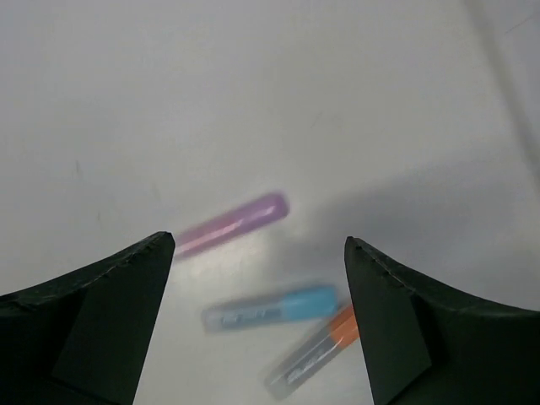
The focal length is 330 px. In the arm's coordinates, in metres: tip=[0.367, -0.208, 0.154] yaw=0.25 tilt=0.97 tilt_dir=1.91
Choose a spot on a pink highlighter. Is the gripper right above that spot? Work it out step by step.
Pink highlighter: at (232, 224)
Spot straight below the gripper: (283, 238)
Error right in the picture ≈ -0.044 m
Error up in the picture ≈ 0.012 m
Picture right, in the arm's axes = (cos(yaw), sin(yaw)) = (cos(0.25), sin(0.25)) = (0.969, 0.247)
Picture up, in the arm's axes = (-sin(yaw), cos(yaw)) = (-0.247, 0.969)
Move = error right × picture right + error up × picture up = -0.044 × (0.969, 0.247) + 0.012 × (-0.247, 0.969) = (-0.046, 0.001) m
New position = tip + move = (0.367, -0.208) + (-0.046, 0.001) = (0.321, -0.207) m
Distance to move = √((-0.046)² + 0.001²) = 0.046 m
Lined up (within 0.02 m)? 0.046 ≥ 0.02, so no
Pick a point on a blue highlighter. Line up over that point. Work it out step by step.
Blue highlighter: at (272, 307)
Spot straight below the gripper: (283, 238)
Error right in the picture ≈ -0.009 m
Error up in the picture ≈ -0.060 m
Picture right, in the arm's axes = (cos(yaw), sin(yaw)) = (cos(0.25), sin(0.25)) = (0.969, 0.247)
Picture up, in the arm's axes = (-sin(yaw), cos(yaw)) = (-0.247, 0.969)
Move = error right × picture right + error up × picture up = -0.009 × (0.969, 0.247) + (-0.060) × (-0.247, 0.969) = (0.006, -0.060) m
New position = tip + move = (0.367, -0.208) + (0.006, -0.060) = (0.373, -0.268) m
Distance to move = √(0.006² + (-0.060)²) = 0.060 m
Lined up before moving (within 0.02 m)? 0.060 ≥ 0.02, so no
